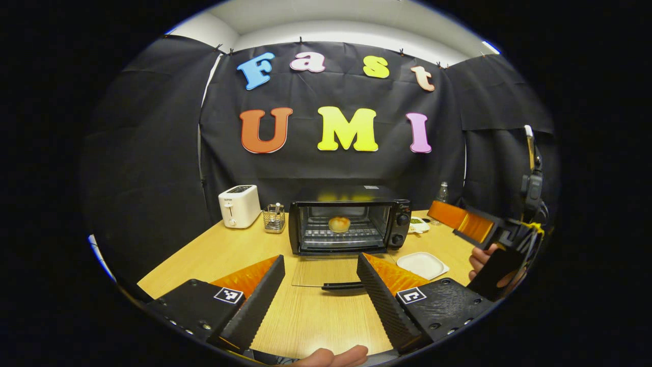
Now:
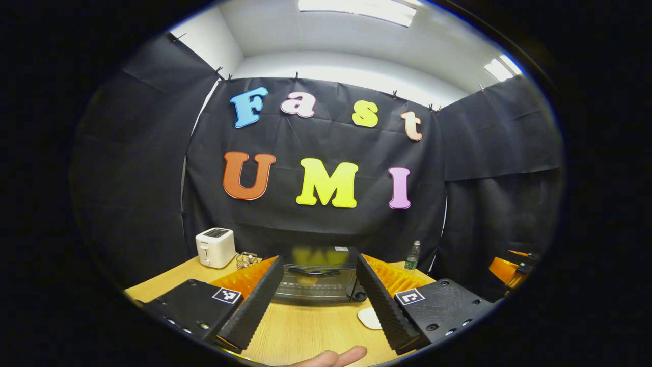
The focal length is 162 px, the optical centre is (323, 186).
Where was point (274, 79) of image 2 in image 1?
[278, 45]
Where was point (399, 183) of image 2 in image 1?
[418, 128]
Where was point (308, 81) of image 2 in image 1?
[313, 43]
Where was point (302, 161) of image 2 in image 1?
[319, 109]
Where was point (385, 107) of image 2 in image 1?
[394, 61]
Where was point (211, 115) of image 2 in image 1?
[219, 84]
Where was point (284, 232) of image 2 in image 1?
[309, 181]
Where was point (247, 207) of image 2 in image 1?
[268, 160]
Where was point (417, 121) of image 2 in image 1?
[428, 75]
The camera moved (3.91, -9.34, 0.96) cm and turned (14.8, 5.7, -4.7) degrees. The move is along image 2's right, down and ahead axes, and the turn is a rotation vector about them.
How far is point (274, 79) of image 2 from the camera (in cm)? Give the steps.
In image 1: (278, 45)
Lens distortion: too large to triangulate
Estimated depth: about 86.5 cm
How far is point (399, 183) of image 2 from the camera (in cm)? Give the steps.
In image 1: (418, 128)
Lens distortion: too large to triangulate
Estimated depth: about 88.7 cm
